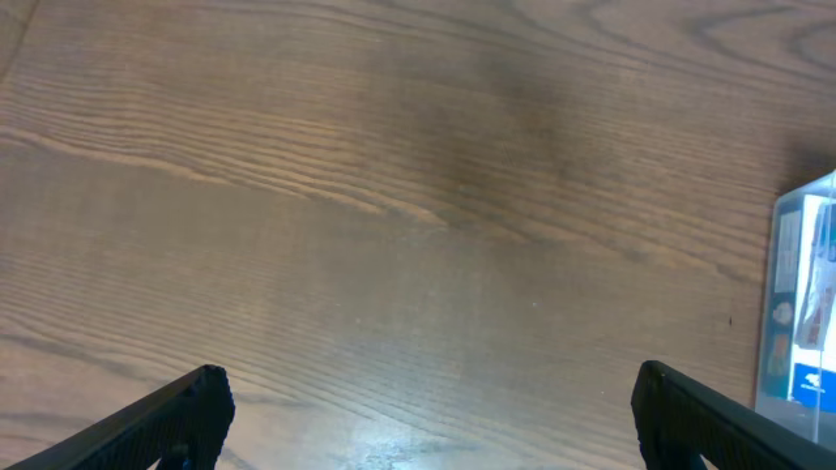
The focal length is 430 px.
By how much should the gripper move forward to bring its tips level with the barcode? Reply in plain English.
Along the tool axis, the barcode sits beyond the tool tip by 10.2 in.
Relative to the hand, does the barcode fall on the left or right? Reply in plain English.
Horizontally, the barcode is offset from the gripper to the right.
